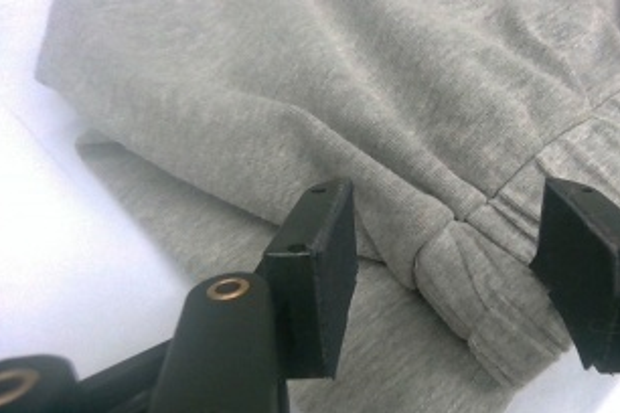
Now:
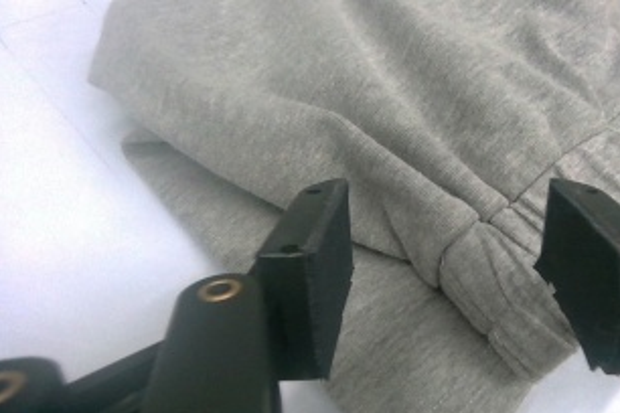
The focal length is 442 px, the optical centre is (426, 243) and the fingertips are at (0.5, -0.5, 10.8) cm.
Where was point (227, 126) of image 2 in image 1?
[182, 124]
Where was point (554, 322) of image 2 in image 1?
[533, 328]
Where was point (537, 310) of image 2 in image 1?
[516, 316]
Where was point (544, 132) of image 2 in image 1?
[522, 122]
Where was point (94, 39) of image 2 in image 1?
[40, 33]
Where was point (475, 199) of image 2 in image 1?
[449, 196]
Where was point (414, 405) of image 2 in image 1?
out of view
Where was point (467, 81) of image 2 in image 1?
[440, 70]
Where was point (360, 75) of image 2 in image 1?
[325, 65]
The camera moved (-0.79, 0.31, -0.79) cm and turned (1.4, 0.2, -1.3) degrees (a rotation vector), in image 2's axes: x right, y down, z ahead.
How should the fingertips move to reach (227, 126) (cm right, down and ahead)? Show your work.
Same point in image 1: (182, 124)
Lens distortion: small
Corrected for the turn = (182, 124) rotated by (-1.4, -0.2, 1.3) degrees = (184, 130)
Shift in x = 184 - 227 = -43 px
Pixels from centre = 184 - 426 = -242 px
Depth = (focal length · move right - pixels from centre · move ahead) / shift = (442 · (-0.79) - (-242) · (-0.79)) / (-43) = (-349.18 - 191.18) / (-43) = -540.36 / (-43) = 12.6 cm
Right of the camera = (x - centre x) · depth / focal length = (227 - 426) · 12.6 / 442 = -5.7 cm
Down from the camera = (y - centre y) · depth / focal length = (126 - 243) · 12.6 / 442 = -3.3 cm
From the fingertips = (right, down, depth) - fingertips = (-5.7, -3.3, 12.6) - (0.5, -0.5, 10.8) = (-6.2, -2.8, 1.8) cm
Would the fingertips close on that exact spot? no
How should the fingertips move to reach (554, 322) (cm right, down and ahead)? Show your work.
Same point in image 1: (533, 328)
Lens distortion: small
Corrected for the turn = (533, 328) rotated by (-1.4, -0.2, 1.3) degrees = (530, 342)
Shift in x = 530 - 554 = -24 px
Pixels from centre = 530 - 426 = 104 px
Depth = (focal length · move right - pixels from centre · move ahead) / shift = (442 · (-0.79) - 104 · (-0.79)) / (-24) = (-349.18 - (-82.16)) / (-24) = -267.02 / (-24) = 11.1 cm
Right of the camera = (x - centre x) · depth / focal length = (554 - 426) · 11.1 / 442 = 3.2 cm
Down from the camera = (y - centre y) · depth / focal length = (322 - 243) · 11.1 / 442 = 2.0 cm
From the fingertips = (right, down, depth) - fingertips = (3.2, 2.0, 11.1) - (0.5, -0.5, 10.8) = (2.7, 2.5, 0.3) cm
Would the fingertips close on that exact spot? no
